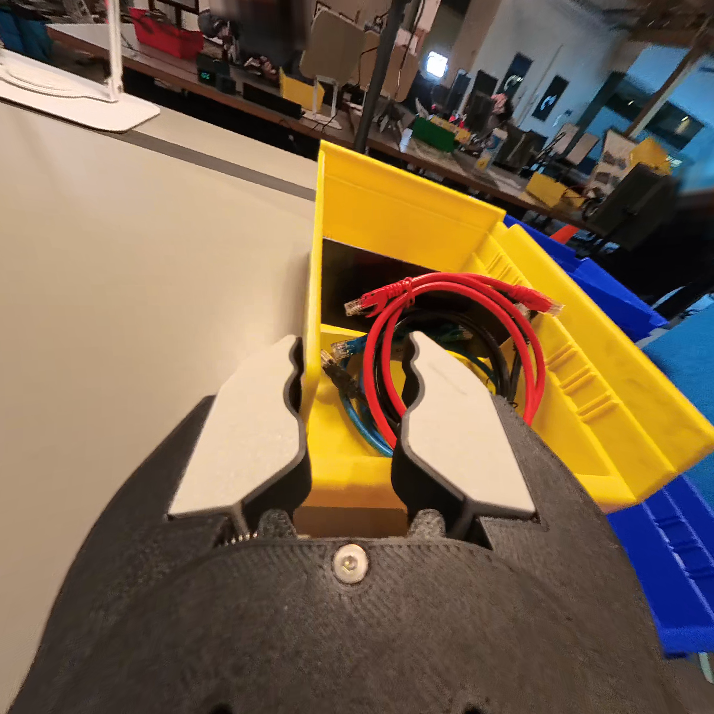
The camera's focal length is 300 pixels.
> From this vantage point, how far off is the yellow bin at [405, 216]?
12.9 inches
> From this vantage point, how far off is pixel [668, 264]?
60.3 inches
> From this vantage point, how far off is pixel [377, 371]?
8.2 inches
